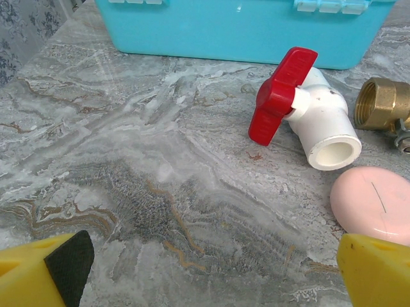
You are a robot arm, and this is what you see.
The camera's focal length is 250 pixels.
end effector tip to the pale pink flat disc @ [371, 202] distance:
4 inches
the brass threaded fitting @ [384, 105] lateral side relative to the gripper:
right
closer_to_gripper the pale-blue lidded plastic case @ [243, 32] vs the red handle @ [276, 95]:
the red handle
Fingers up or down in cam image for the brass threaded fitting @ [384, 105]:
up
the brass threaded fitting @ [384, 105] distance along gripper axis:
4 inches
